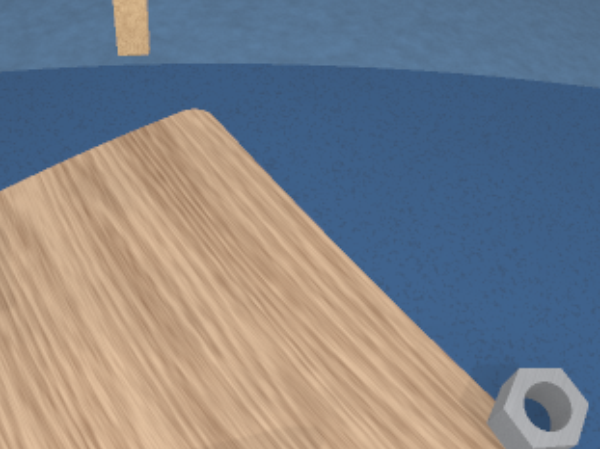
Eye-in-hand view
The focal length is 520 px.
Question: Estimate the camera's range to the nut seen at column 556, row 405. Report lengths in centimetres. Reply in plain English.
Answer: The distance from the camera to the nut seen at column 556, row 405 is 14.1 cm.

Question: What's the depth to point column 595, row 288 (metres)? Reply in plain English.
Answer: Point column 595, row 288 has a depth from the camera of 0.180 m.

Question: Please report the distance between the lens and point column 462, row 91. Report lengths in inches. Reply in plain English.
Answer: Point column 462, row 91 lies at roughly 10.0 in from the camera.

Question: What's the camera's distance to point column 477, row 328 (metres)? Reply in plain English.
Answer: The distance from the camera to point column 477, row 328 is 0.166 m.

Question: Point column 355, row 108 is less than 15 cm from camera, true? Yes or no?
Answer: No.

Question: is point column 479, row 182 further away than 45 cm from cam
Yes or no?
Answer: No.

